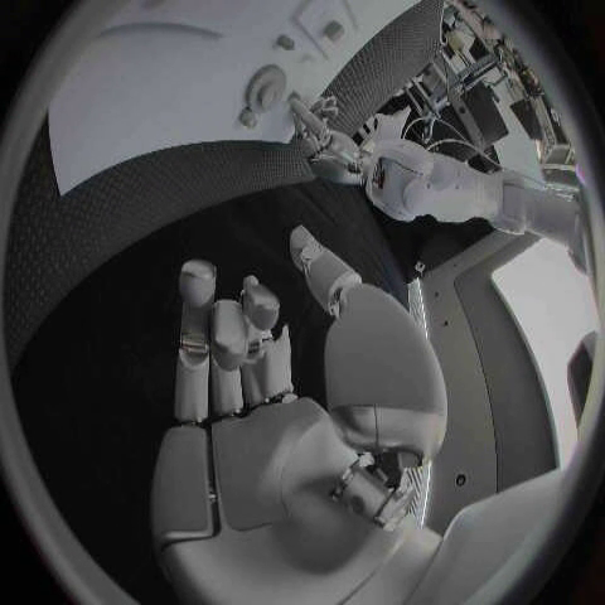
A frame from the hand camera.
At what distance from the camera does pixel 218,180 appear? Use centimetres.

25.6 cm.

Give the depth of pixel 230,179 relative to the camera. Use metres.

0.279 m.

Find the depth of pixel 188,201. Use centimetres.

23.0 cm.

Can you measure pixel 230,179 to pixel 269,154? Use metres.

0.097 m.

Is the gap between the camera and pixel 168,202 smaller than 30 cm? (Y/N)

Y.

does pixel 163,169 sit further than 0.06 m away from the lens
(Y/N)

Y.

